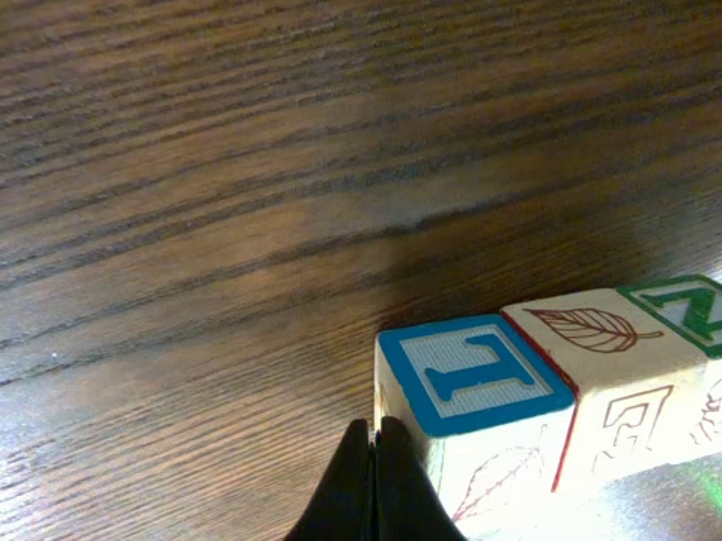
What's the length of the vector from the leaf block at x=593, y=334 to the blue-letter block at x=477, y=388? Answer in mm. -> 31 millimeters.
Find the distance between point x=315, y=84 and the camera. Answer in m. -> 0.080 meters.
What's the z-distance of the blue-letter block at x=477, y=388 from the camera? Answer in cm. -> 8.9 centimeters.
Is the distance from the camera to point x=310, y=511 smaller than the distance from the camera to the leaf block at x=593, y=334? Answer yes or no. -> Yes.
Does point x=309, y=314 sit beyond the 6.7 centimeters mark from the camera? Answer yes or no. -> Yes.
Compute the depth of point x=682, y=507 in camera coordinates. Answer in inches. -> 7.7 inches.
